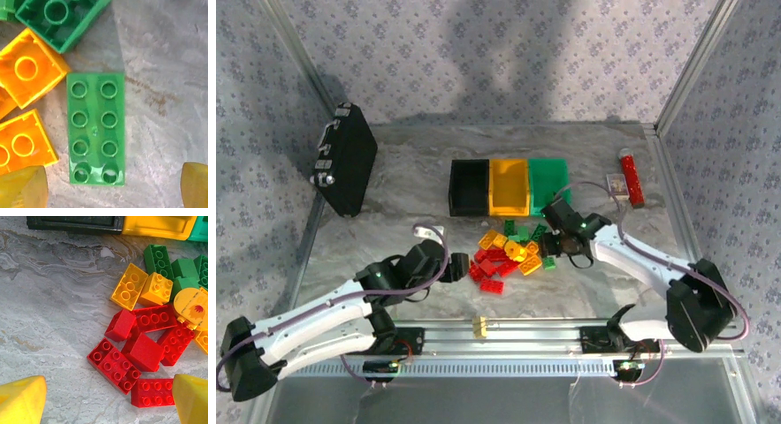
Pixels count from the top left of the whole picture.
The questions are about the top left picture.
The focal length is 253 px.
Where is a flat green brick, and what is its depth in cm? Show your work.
Position in the image: (95, 127)
Edge pixels: (95, 73), (97, 185)
Span in the image = sqrt((97 - 95)^2 + (185 - 73)^2) = 112 px
Actual span: about 6.2 cm
Depth = focal length * actual span / span in the image = 253 * 6.2 / 112 = 14.0 cm
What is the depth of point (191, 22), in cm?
14.7
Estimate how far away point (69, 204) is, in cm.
16.5
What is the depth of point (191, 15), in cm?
14.6
